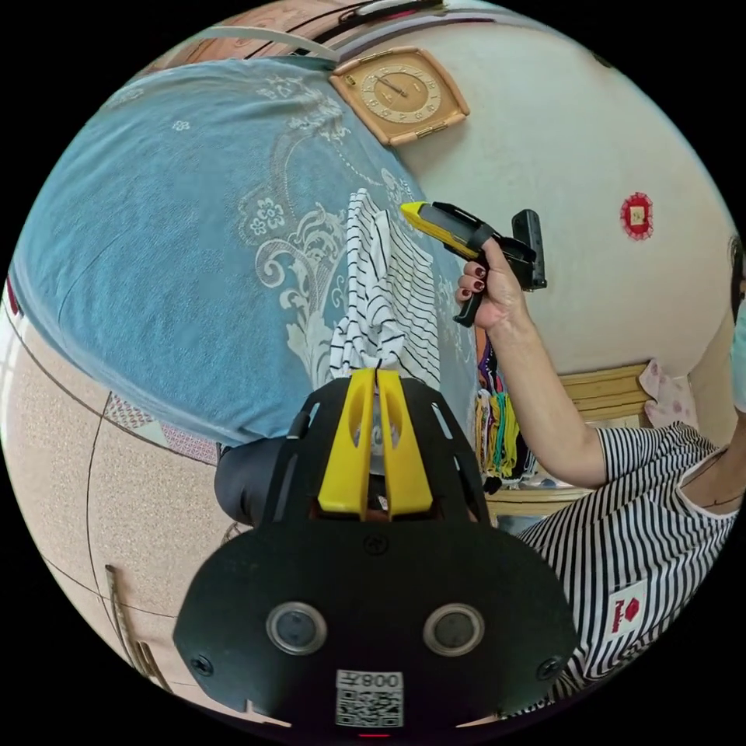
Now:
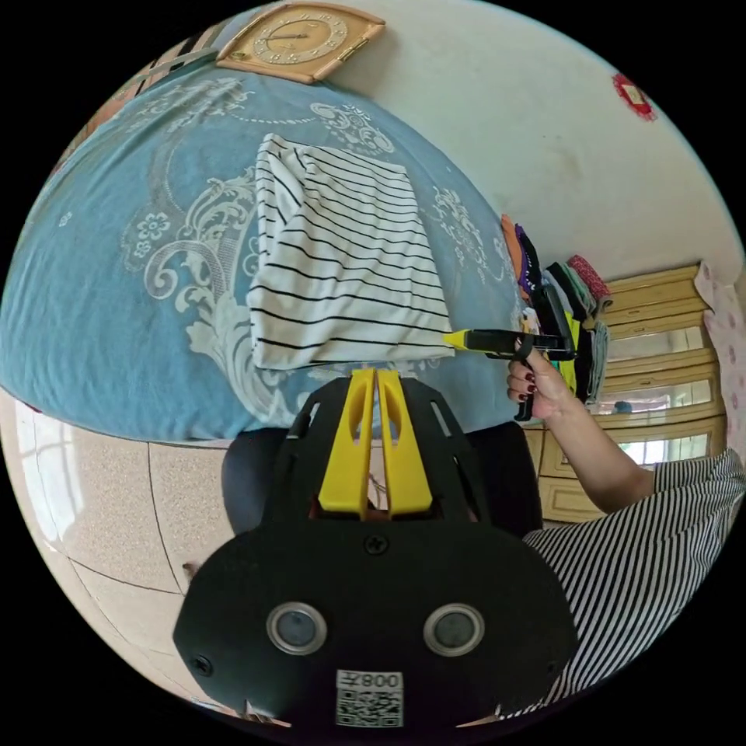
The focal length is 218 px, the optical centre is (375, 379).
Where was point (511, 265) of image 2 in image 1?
[475, 351]
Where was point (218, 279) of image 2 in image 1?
[314, 296]
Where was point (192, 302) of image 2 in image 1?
[293, 305]
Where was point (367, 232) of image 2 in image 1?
[404, 304]
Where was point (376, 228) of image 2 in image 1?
[409, 302]
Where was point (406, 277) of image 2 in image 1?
[424, 347]
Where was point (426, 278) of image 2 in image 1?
[433, 351]
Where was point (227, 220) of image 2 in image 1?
[325, 249]
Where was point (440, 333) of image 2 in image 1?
hidden
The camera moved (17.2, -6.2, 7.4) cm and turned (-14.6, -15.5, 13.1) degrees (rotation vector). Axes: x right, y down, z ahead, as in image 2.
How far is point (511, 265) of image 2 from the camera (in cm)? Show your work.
Match in image 1: (475, 351)
Lens distortion: too large to triangulate
Estimated depth ≈ 115.0 cm
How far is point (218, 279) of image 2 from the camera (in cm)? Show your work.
Match in image 1: (314, 296)
Lens distortion: too large to triangulate
Estimated depth ≈ 24.3 cm
